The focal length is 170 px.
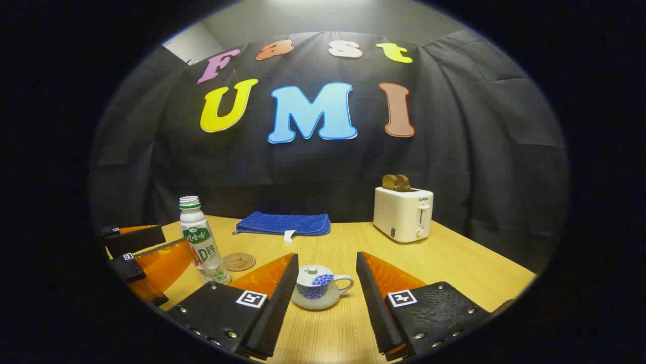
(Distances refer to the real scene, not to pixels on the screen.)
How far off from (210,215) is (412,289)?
2.770ft

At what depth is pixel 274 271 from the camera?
0.344 ft

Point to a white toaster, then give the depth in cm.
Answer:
(404,212), 36.5 cm

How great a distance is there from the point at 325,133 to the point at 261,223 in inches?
17.87

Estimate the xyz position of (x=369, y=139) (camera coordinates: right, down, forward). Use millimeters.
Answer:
(187, -220, 606)

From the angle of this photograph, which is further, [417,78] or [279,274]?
[417,78]

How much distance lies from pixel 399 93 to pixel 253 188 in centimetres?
84.4

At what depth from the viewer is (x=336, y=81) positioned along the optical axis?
592 mm

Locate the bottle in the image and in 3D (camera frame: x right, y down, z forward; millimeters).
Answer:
(201,241), at (-178, 90, 173)

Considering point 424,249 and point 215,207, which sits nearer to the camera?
point 424,249

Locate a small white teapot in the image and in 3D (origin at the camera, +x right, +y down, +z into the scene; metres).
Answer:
[316,288], at (-0.008, 0.139, 0.161)

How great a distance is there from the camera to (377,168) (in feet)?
2.035

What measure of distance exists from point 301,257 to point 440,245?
1.161 ft

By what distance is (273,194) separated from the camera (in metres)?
0.628

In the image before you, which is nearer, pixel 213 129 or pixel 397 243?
pixel 397 243

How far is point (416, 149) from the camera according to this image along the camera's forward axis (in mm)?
616

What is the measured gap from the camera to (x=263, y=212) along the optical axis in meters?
0.642

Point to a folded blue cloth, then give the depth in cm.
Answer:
[285, 223], 54.1 cm

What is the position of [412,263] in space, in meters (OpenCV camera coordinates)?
(0.188, 0.180, 0.266)

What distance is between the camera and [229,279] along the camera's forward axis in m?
0.208

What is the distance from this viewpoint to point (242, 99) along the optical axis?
0.566 m

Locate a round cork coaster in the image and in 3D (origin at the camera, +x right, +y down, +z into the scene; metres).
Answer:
(239, 261), at (-0.187, 0.189, 0.291)
